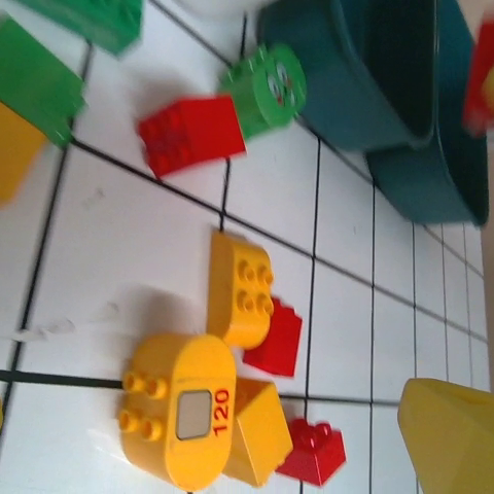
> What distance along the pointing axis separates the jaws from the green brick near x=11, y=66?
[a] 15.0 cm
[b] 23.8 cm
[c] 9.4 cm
[c]
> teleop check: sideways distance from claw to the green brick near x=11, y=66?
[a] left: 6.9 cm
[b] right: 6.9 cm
[a]
